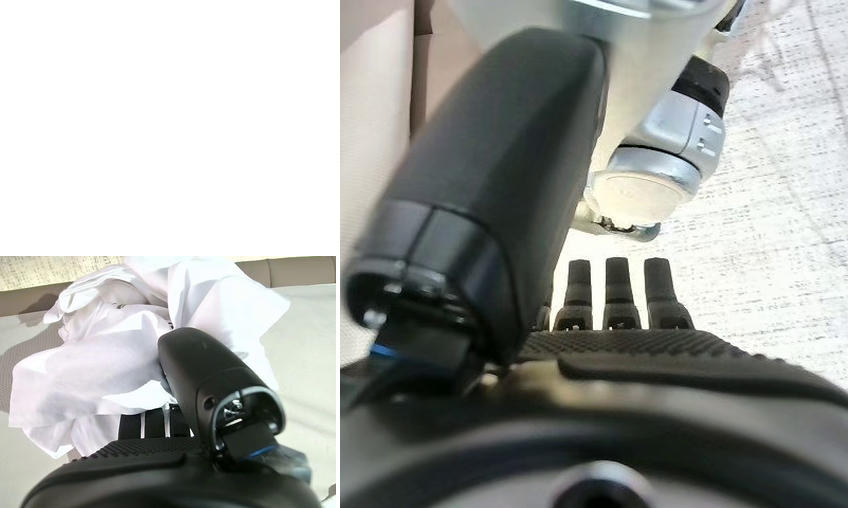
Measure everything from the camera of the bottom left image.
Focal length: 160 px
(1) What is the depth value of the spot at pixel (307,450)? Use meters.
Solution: Around 0.329 meters.
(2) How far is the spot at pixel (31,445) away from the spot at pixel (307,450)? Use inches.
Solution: Roughly 19.9 inches.
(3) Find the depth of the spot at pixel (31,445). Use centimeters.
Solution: Estimated at 24.1 centimeters.
